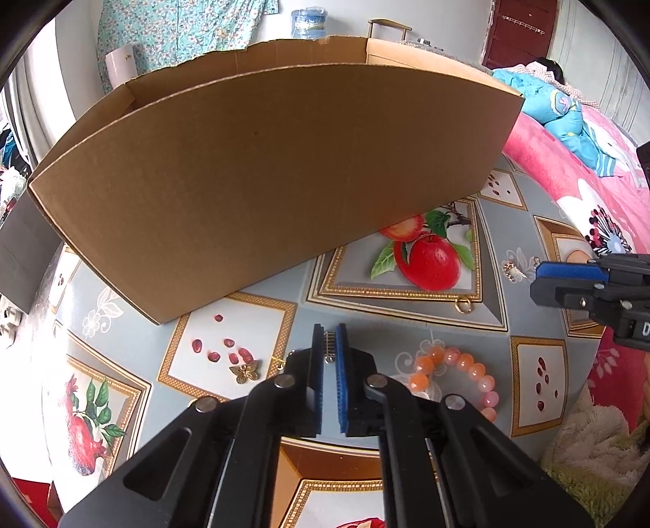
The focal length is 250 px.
(1) Can you tell how much farther the camera is from the spot at pixel (447, 231) than from the spot at pixel (433, 344)? Roughly is fine. Don't use digits.
Solution: Five centimetres
(2) From the camera's point of view, is the spot at pixel (450, 306) more than 20 centimetres away?
Solution: No
(3) How far is the spot at pixel (219, 271) from me, looking through this camera? Roughly is fine. Don't use digits.
Solution: Twelve centimetres
